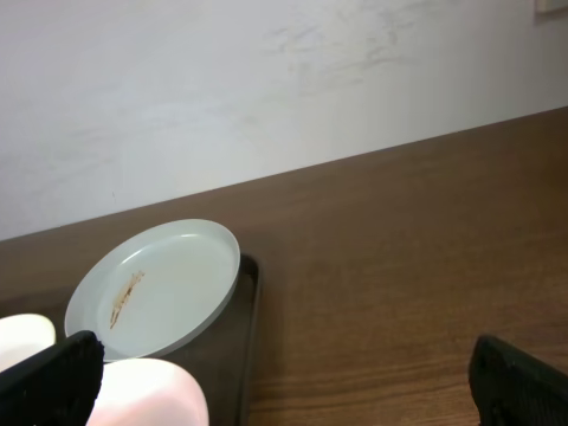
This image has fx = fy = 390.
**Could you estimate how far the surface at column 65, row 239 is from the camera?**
25 inches.

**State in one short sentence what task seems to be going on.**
A gripper seems to be handling or clearing dishes on a wooden table.

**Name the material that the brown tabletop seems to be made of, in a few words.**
Wood or wood-look laminate

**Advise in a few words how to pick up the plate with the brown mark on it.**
Grip it gently by the rim

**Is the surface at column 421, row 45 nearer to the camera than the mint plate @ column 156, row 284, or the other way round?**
The mint plate @ column 156, row 284.

